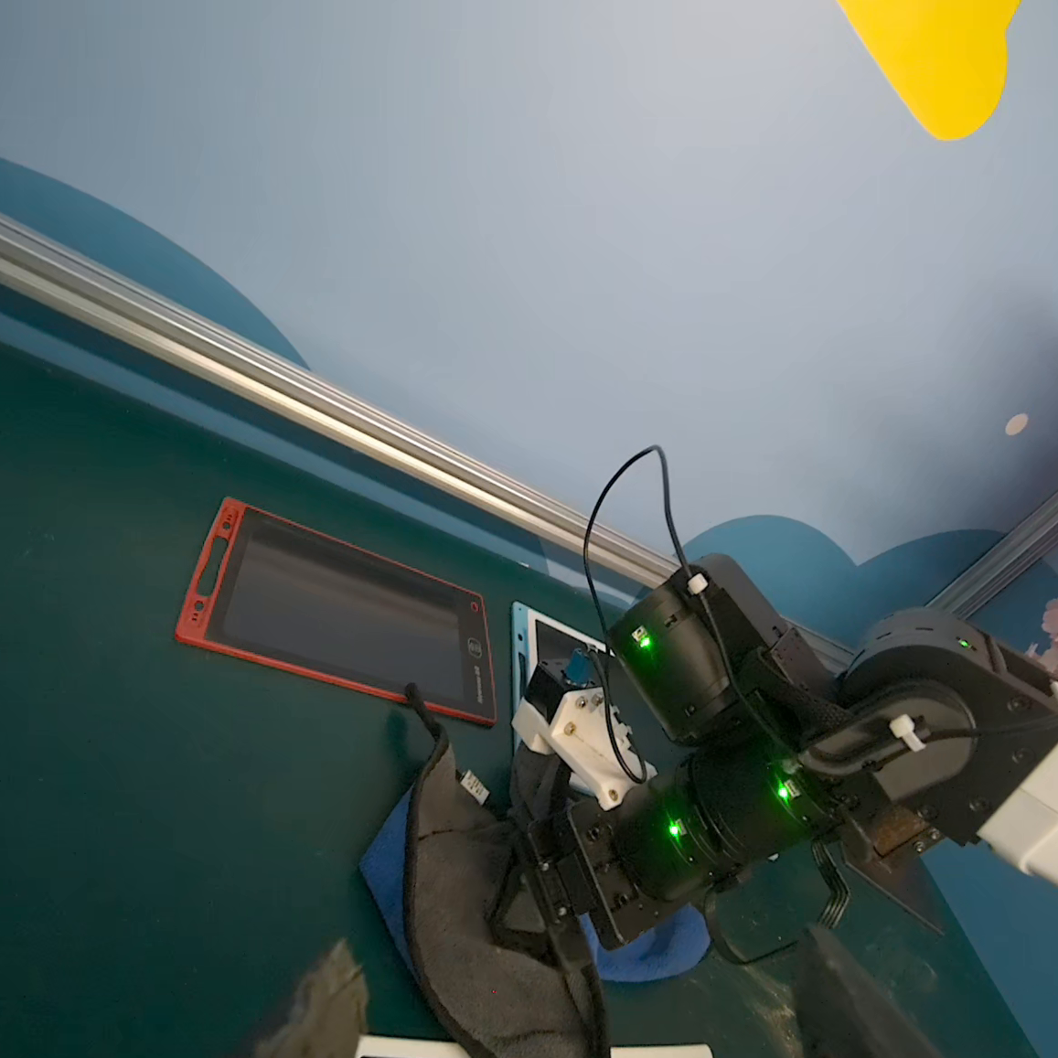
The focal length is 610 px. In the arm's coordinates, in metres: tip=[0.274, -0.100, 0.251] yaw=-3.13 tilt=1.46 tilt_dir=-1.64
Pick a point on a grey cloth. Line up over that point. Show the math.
Grey cloth: pixel (520, 1011)
Where the gripper would land: below the picture
Offset right in the picture ≈ 0.125 m
Offset up in the picture ≈ 0.105 m
Picture right, in the arm's axes = (cos(yaw), sin(yaw)) = (cos(-3.13), sin(-3.13)) = (-1.000, -0.012)
Picture up, in the arm's axes = (-sin(yaw), cos(yaw)) = (0.012, -1.000)
Move = offset right * picture right + offset up * picture up = 0.125 * (-1.000, -0.012) + 0.105 * (0.012, -1.000) = (-0.124, -0.106) m
Goal = tip + move = (0.274, -0.100) + (-0.124, -0.106) = (0.150, -0.206) m
Length of the move = sqrt((-0.124)^2 + (-0.106)^2) = 0.163 m
Lined up to begin with (within 0.02 m)? 0.163 >= 0.02, so no
